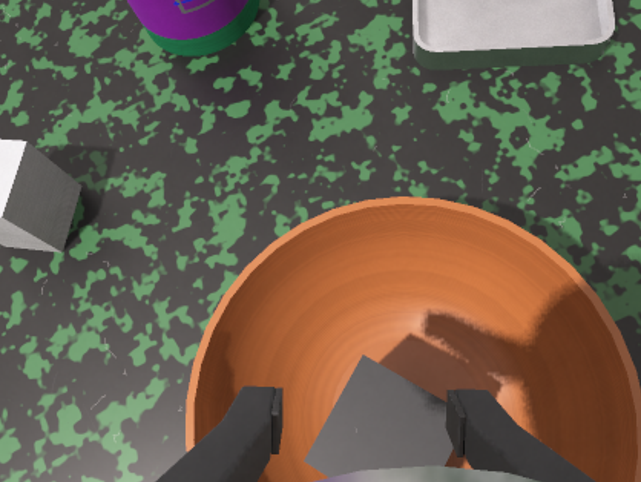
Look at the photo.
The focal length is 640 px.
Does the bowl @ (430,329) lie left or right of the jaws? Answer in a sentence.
Horizontally, the bowl @ (430,329) is offset from the gripper to the right.
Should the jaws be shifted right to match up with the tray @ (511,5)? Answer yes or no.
Yes
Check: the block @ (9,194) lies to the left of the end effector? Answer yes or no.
Yes
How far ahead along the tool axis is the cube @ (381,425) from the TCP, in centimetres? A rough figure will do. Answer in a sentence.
Along the gripper's pointing direction, the cube @ (381,425) lies ahead of the fingertips by 6 centimetres.
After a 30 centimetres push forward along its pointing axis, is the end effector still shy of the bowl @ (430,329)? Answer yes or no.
No
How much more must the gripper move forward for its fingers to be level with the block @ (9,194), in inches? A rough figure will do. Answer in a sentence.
In the pointing direction, the distance still to close between the jaws and the block @ (9,194) is 5 inches.
